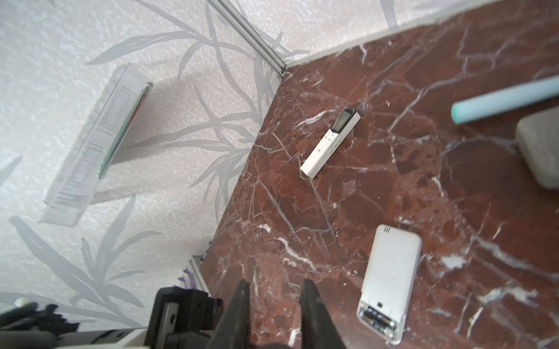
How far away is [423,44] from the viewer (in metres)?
0.358

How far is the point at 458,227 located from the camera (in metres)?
0.242

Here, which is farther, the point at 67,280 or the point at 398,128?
the point at 67,280

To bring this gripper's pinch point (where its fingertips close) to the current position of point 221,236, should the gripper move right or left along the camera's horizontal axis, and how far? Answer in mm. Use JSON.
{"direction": "left", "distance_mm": 159}

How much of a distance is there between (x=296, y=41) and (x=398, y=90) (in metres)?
0.387

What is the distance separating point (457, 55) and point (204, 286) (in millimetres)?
747

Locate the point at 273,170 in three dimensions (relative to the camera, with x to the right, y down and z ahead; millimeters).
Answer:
(4, -13, 544)

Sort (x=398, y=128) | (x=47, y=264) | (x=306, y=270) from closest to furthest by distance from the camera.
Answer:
(x=398, y=128) < (x=306, y=270) < (x=47, y=264)

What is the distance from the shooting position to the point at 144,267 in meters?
0.629

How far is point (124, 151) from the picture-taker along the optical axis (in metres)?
0.543

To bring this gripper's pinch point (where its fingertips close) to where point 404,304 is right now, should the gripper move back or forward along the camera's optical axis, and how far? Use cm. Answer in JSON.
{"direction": "forward", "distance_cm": 14.8}

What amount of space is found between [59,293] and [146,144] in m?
0.432

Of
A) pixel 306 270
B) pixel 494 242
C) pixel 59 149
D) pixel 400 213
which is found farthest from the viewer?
pixel 59 149

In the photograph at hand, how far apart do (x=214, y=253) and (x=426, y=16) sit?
29.35 inches

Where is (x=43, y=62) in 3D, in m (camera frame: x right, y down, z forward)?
(-0.497, -0.232, 0.427)

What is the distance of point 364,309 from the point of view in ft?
0.896

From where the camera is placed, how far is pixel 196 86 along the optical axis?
612 mm

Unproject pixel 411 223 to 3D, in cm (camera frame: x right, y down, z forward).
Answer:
(19.8, 6.3, 27.9)

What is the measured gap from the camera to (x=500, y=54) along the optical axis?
272mm

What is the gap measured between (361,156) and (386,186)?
7.3 centimetres

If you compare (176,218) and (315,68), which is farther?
(176,218)

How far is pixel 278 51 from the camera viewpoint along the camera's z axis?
2.262 feet

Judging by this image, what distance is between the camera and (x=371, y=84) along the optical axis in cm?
40.8

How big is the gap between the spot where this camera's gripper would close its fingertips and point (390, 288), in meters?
0.242

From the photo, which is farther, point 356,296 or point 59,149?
point 59,149

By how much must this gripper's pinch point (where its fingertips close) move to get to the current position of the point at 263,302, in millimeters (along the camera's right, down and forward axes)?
(-16, 199, 317)

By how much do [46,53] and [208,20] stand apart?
0.392 metres
